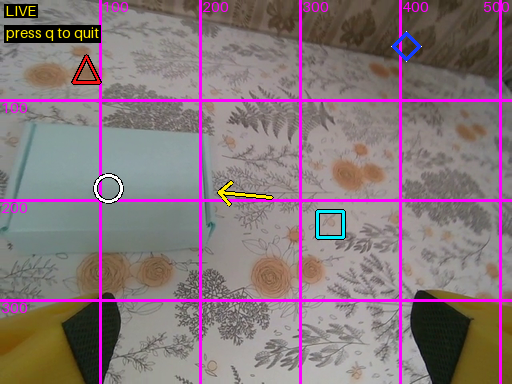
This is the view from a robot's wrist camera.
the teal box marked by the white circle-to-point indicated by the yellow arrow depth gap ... 78 millimeters
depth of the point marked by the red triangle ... 362 millimeters
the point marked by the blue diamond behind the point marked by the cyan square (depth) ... 259 millimeters
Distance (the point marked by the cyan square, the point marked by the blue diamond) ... 464 millimeters
